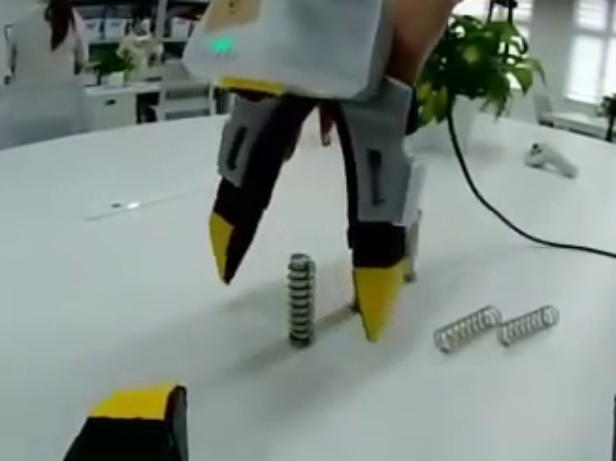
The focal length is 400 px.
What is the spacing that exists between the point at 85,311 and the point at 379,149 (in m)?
0.232

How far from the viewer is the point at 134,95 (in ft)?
8.481

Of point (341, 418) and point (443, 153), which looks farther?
point (443, 153)

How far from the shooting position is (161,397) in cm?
10.1

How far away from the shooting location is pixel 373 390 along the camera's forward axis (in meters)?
0.201

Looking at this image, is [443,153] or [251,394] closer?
[251,394]

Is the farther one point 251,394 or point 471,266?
point 471,266

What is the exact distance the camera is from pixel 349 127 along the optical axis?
0.588 feet

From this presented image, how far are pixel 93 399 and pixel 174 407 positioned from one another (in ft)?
0.415

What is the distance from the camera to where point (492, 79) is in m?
0.688

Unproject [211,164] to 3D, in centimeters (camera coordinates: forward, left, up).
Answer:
(62.7, 15.8, 10.3)

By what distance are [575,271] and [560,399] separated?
0.187m

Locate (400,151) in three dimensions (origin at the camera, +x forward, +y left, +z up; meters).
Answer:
(0.176, -0.042, 0.036)

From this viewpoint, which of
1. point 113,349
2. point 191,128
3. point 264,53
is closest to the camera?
point 264,53

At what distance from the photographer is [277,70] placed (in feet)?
0.431

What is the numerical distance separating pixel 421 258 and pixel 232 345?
188 millimetres

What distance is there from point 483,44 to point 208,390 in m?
0.745

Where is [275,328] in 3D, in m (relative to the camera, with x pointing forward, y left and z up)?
(0.251, 0.022, -0.062)

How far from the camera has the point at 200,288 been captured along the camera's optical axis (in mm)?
292

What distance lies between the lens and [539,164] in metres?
0.724

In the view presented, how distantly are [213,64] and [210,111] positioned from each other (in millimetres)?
3150

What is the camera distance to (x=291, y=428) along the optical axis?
17.8 cm

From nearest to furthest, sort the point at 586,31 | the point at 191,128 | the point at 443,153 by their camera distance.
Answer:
1. the point at 443,153
2. the point at 191,128
3. the point at 586,31
